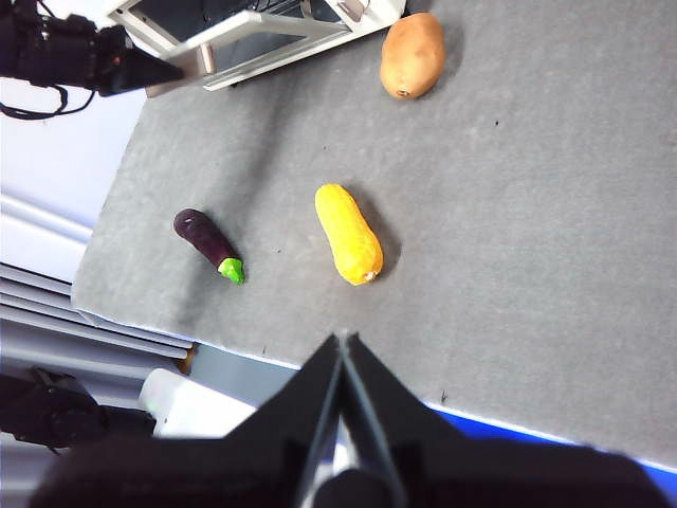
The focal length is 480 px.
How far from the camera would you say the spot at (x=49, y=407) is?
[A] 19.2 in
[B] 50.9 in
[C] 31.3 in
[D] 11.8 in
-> [A]
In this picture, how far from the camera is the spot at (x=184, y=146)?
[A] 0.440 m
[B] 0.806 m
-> [B]
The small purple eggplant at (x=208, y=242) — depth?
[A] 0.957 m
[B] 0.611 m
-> [B]
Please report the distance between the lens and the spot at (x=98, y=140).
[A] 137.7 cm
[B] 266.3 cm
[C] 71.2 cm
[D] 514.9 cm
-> [A]
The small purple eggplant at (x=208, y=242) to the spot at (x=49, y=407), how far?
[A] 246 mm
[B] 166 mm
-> [A]
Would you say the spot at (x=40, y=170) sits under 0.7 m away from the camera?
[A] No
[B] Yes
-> [A]
